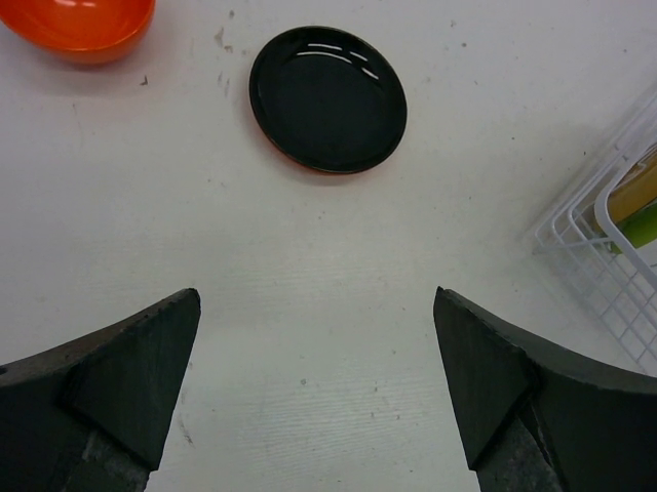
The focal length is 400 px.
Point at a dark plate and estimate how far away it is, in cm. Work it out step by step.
Pixel: (324, 92)
Opposite edges: (255, 63), (402, 137)
Span in pixels = √((402 − 255)² + (137 − 63)²) = 165 px
Actual span ≈ 14.9 cm
Distance = focal length × actual span / span in pixels = 400 × 14.9 / 165 = 36.1 cm
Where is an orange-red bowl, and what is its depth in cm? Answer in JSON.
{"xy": [83, 31], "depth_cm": 32.7}
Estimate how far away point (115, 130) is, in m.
0.33
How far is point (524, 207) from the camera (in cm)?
43.1
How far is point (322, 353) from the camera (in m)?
0.34
